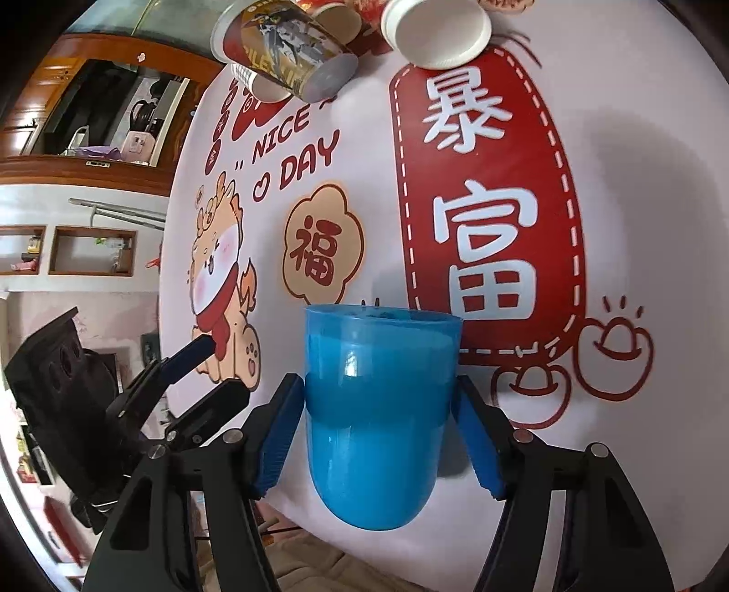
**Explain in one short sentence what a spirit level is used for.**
A spirit level is used to check whether a surface is perfectly horizontal or vertical.

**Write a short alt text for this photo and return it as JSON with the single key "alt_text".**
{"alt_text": "A robot gripper at a blue cup over a white surface printed with red and white Chinese characters and cartoon drawings, with other cups lying nearby."}

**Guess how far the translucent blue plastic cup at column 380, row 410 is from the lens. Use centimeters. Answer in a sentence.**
Relative to the camera, the translucent blue plastic cup at column 380, row 410 sits at a depth of 9.3 cm.

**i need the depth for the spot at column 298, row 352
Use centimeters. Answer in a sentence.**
The spot at column 298, row 352 appears at a camera distance of 20.3 cm.

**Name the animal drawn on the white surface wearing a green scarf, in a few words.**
The cartoon animal's scarf is red.

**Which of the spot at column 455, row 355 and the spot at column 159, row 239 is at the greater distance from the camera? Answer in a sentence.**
When the spot at column 455, row 355 and the spot at column 159, row 239 are compared by camera distance, the farther is the spot at column 159, row 239.

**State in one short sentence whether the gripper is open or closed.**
The gripper is partly open, with its fingers on either side of a blue cup.

